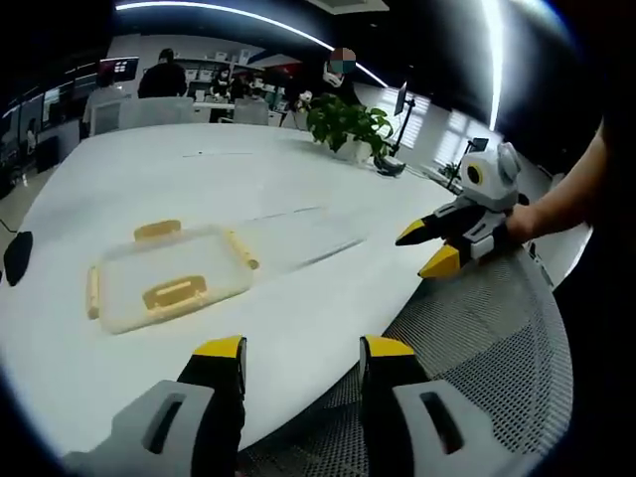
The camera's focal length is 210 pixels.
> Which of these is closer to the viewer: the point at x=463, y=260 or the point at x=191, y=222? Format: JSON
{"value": "point at x=463, y=260"}
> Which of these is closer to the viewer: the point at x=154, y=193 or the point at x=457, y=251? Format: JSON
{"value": "point at x=457, y=251"}
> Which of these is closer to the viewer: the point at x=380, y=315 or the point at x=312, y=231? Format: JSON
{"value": "point at x=380, y=315"}
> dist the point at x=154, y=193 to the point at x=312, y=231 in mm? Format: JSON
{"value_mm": 287}
